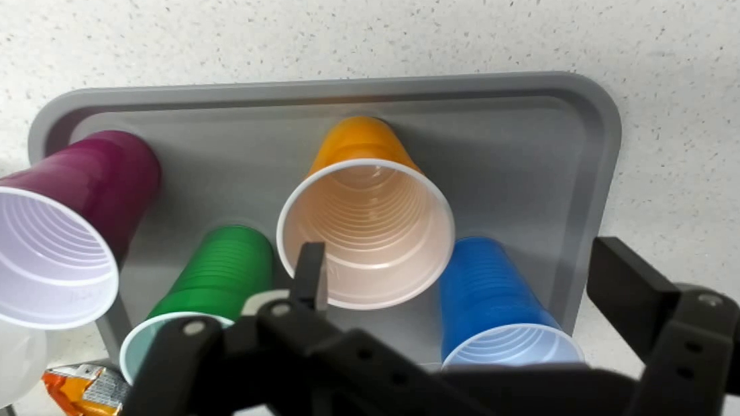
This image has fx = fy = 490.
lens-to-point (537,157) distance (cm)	37
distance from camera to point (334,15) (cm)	31
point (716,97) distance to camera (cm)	35
